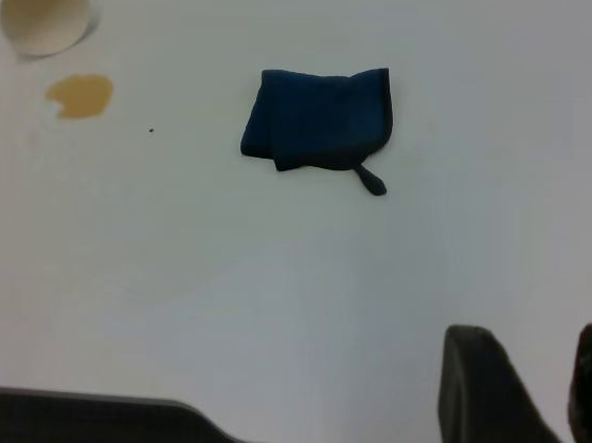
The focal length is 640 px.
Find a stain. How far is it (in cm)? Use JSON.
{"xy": [85, 94], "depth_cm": 64.0}
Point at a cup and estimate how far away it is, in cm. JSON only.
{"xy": [40, 3], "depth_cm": 66.3}
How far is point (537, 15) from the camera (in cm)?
66.6
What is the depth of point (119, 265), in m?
0.531
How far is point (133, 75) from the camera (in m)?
0.650
